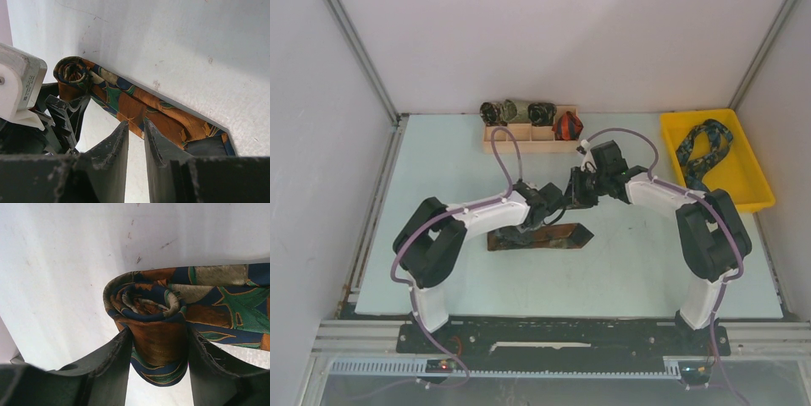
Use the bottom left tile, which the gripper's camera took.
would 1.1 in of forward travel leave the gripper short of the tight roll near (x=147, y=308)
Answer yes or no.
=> no
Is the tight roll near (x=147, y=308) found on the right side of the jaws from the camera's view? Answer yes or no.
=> no
